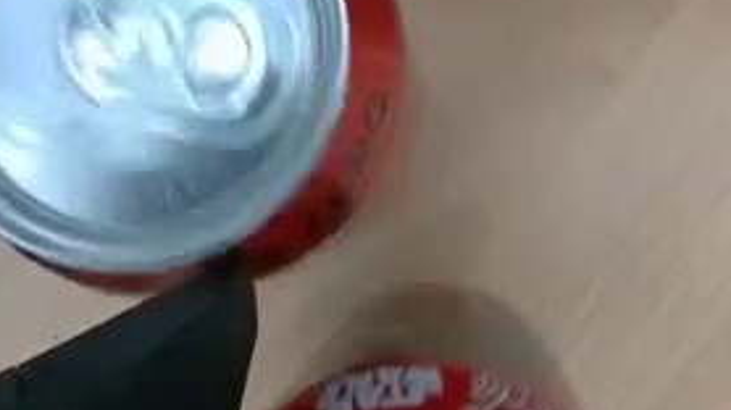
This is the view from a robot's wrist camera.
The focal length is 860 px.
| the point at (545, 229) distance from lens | 0.217 meters |
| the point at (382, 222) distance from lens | 0.222 meters |
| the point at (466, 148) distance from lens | 0.219 meters |
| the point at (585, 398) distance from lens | 0.217 meters |
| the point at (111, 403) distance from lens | 0.077 meters |
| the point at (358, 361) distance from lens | 0.224 meters |
